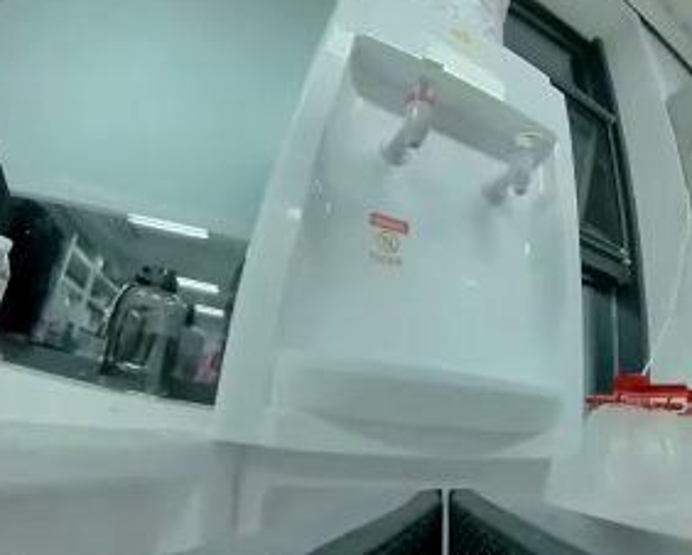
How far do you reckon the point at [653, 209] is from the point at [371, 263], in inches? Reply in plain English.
The point at [371, 263] lies at a distance from the point at [653, 209] of about 65.8 in.
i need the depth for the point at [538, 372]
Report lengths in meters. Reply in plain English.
The range from the camera to the point at [538, 372] is 0.240 m.
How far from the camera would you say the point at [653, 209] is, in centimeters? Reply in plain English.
Relative to the camera, the point at [653, 209] sits at a depth of 124.5 cm.
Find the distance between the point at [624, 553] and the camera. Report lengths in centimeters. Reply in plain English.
The point at [624, 553] is at a depth of 4.6 cm.
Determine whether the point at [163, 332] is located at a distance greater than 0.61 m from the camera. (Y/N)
N
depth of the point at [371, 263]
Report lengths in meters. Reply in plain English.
The camera sees the point at [371, 263] at a depth of 0.240 m.
